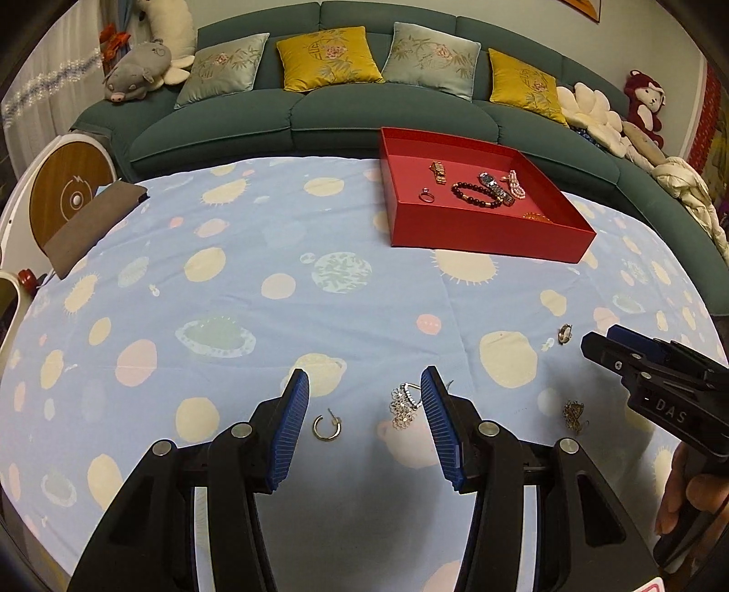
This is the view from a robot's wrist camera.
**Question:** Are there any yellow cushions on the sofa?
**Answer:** Yes, there are yellow cushions on the sofa.

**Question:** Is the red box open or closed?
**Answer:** The red box is open.

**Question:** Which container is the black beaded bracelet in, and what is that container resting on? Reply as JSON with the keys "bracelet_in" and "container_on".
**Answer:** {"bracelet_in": "red box", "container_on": "table covered with a blue patterned cloth"}

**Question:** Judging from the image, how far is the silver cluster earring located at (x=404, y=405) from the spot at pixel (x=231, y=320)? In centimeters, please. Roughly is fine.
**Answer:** 14 cm

